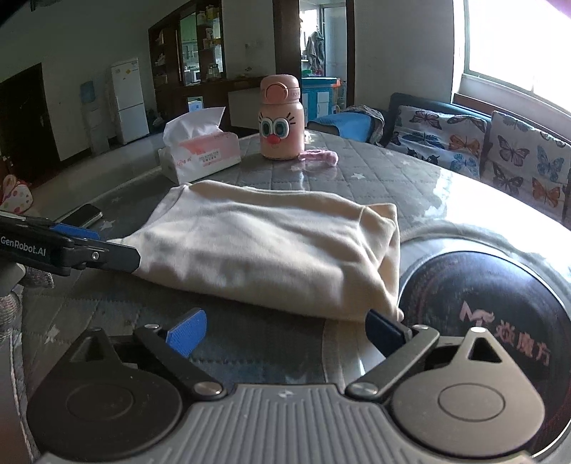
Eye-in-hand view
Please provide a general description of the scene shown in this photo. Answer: A pale cloth with brown edging lies folded on a dark grey table in an indoor room, with a black gripper in the foreground and another black device at the left. Behind the cloth are a tissue box, a pink container with a cartoon face and a small pink object. Butterfly-patterned seating, a doorway and a bright window are visible in the background.
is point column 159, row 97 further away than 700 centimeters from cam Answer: No
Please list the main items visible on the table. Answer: Folded cloth, tissue box, pink container, small pink object
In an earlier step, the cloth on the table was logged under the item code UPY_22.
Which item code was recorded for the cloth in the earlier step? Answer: UPY_22
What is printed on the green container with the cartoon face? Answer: The container with the cartoon face is pink, not green.
